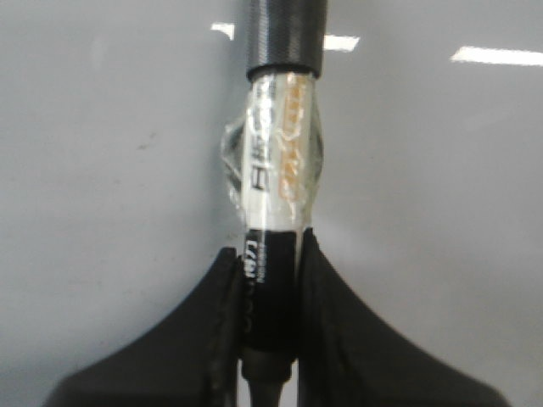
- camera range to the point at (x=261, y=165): 11.0 centimetres
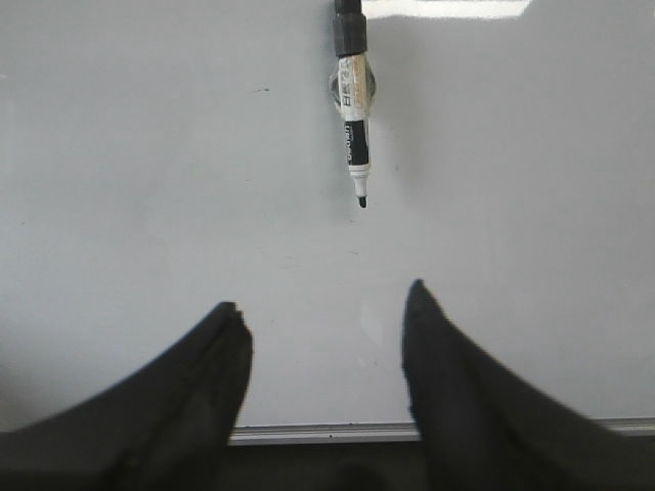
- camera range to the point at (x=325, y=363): 40.4 centimetres
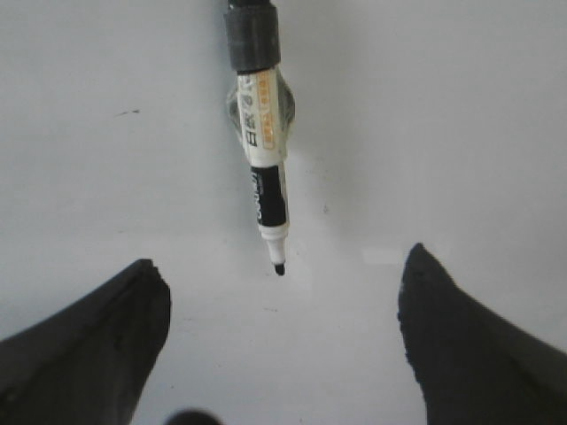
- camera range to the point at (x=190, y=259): 23.2 centimetres
